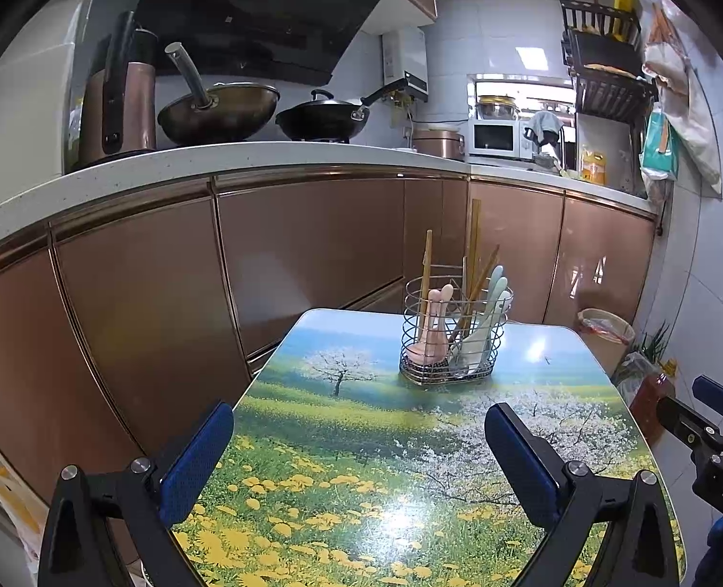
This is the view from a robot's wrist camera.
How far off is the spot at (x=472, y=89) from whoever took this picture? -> Its depth is about 1.503 m.
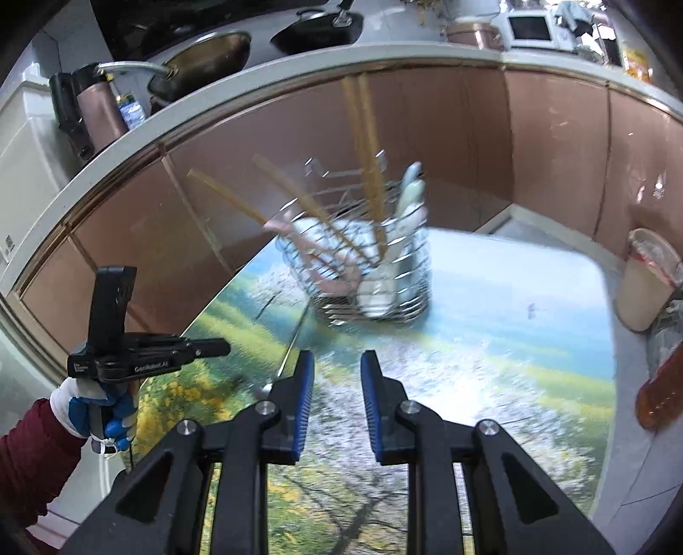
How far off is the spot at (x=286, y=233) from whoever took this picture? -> Its depth is about 0.213 m.
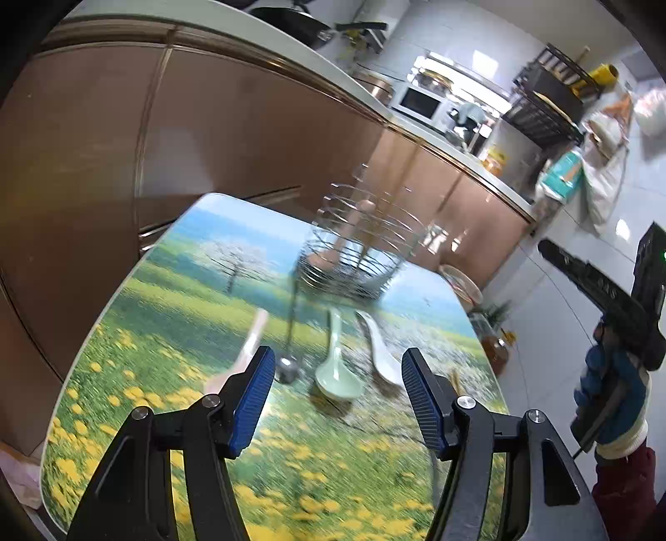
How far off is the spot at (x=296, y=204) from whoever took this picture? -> Its depth is about 0.820 m.
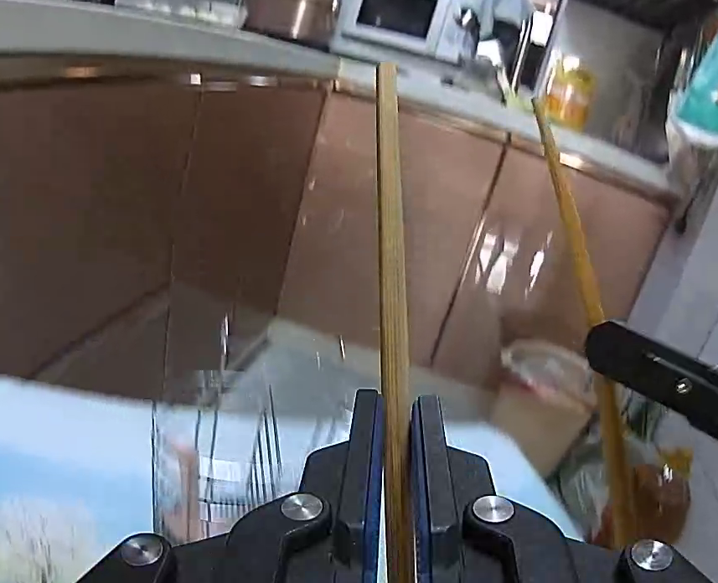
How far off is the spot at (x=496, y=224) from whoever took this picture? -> Its depth is about 1.193 m.
